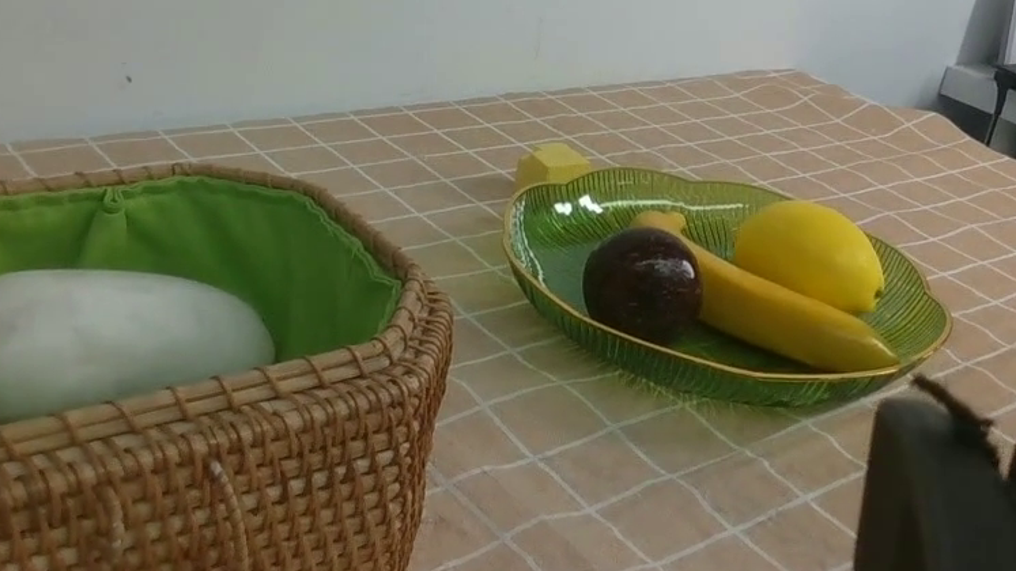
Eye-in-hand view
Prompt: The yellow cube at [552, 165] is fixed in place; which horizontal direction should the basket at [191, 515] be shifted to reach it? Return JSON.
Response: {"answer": "right"}

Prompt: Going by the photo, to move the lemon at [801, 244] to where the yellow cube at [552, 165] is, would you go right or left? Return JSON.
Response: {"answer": "left"}

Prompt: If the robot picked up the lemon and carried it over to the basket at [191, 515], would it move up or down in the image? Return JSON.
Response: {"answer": "down"}

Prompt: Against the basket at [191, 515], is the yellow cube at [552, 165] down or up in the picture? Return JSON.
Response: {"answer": "up"}

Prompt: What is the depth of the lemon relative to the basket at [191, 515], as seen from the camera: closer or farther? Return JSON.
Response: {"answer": "farther"}

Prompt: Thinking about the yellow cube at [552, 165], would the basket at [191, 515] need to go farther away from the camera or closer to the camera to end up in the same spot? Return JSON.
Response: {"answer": "farther"}

